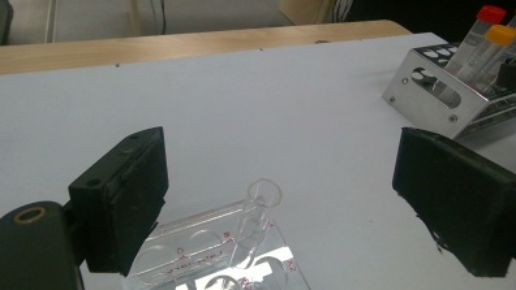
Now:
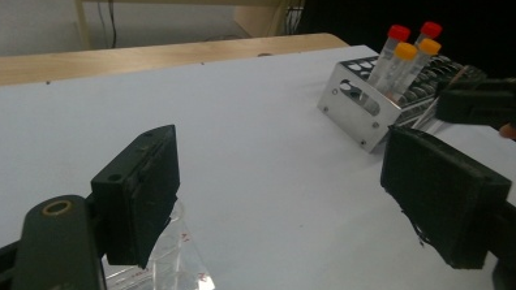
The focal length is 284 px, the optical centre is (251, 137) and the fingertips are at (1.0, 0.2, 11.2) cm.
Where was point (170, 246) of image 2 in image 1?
[255, 229]
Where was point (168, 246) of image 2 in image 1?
[252, 229]
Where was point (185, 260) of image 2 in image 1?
[270, 245]
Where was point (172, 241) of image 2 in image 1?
[257, 225]
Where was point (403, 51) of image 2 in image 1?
[499, 34]
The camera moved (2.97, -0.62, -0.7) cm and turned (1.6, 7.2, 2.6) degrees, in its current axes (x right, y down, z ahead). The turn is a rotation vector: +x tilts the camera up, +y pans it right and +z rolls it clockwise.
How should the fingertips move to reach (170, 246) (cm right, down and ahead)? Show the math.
Same point in image 1: (255, 229)
Lens distortion: small
Corrected for the turn = (255, 229) rotated by (-1.6, -7.2, -2.6) degrees = (223, 239)
Shift in x = 223 - 170 = 53 px
Pixels from centre = 223 - 251 = -28 px
Depth = (focal length * move right - pixels from centre * move ahead) / shift = (284 * 2.97 - (-28) * (-0.7)) / 53 = (843.48 - 19.6) / 53 = 823.88 / 53 = 15.5 cm
Right of the camera = (x - centre x) * depth / focal length = (170 - 251) * 15.5 / 284 = -4.4 cm
Down from the camera = (y - centre y) * depth / focal length = (246 - 137) * 15.5 / 284 = 5.9 cm
From the fingertips = (right, down, depth) - fingertips = (-4.4, 5.9, 15.5) - (1.0, 0.2, 11.2) = (-5.4, 5.7, 4.3) cm
Between the fingers? no
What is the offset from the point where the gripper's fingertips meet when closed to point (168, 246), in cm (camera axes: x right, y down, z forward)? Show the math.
Same point in image 1: (252, 229)
Lens distortion: small
Corrected for the turn = (252, 229) rotated by (-1.6, -7.2, -2.6) degrees = (220, 239)
Shift in x = 220 - 168 = 52 px
Pixels from centre = 220 - 251 = -31 px
Depth = (focal length * move right - pixels from centre * move ahead) / shift = (284 * 2.97 - (-31) * (-0.7)) / 52 = (843.48 - 21.7) / 52 = 821.78 / 52 = 15.8 cm
Right of the camera = (x - centre x) * depth / focal length = (168 - 251) * 15.8 / 284 = -4.6 cm
Down from the camera = (y - centre y) * depth / focal length = (246 - 137) * 15.8 / 284 = 6.1 cm
From the fingertips = (right, down, depth) - fingertips = (-4.6, 6.1, 15.8) - (1.0, 0.2, 11.2) = (-5.6, 5.9, 4.6) cm
Between the fingers? no
